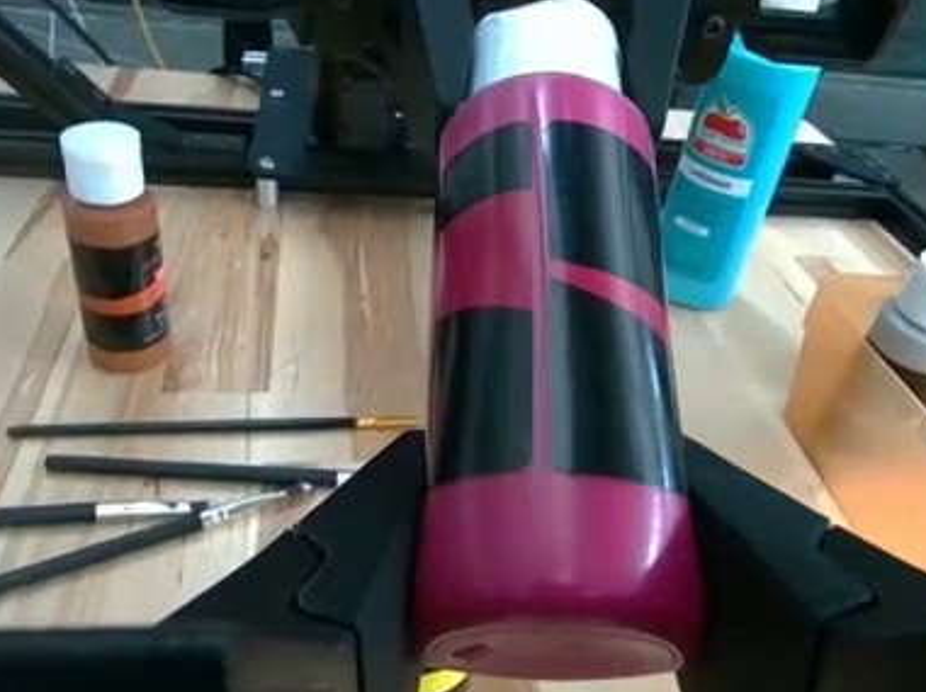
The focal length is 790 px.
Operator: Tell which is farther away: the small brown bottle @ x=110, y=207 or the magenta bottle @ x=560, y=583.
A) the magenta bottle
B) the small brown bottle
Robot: B) the small brown bottle
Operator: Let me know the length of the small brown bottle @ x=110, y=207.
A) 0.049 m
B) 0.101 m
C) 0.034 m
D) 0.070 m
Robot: B) 0.101 m
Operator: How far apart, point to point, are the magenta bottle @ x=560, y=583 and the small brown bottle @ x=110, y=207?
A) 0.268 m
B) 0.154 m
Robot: A) 0.268 m
